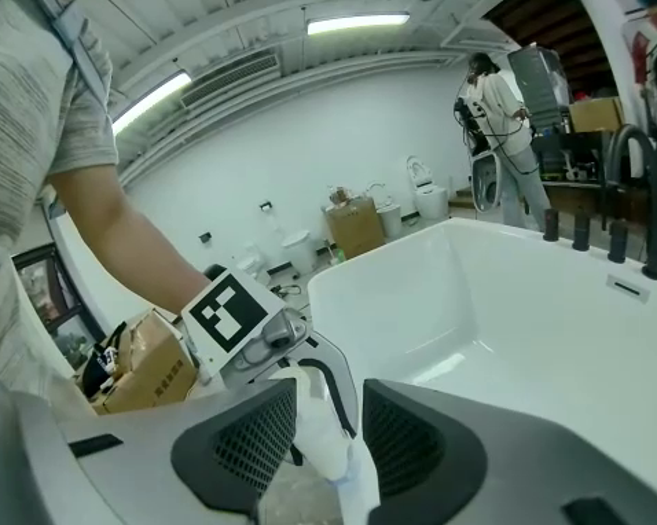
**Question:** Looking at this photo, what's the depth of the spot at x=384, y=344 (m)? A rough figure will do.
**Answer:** 0.8 m

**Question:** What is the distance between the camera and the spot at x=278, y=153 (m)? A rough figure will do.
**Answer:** 2.9 m

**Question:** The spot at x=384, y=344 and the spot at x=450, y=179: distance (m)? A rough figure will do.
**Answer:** 3.6 m

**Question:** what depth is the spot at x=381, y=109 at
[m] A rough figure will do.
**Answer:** 2.9 m

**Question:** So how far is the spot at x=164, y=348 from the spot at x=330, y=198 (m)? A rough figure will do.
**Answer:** 2.6 m

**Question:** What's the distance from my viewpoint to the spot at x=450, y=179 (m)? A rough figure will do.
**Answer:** 3.3 m

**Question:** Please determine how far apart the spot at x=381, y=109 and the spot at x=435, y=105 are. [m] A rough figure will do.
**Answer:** 1.0 m

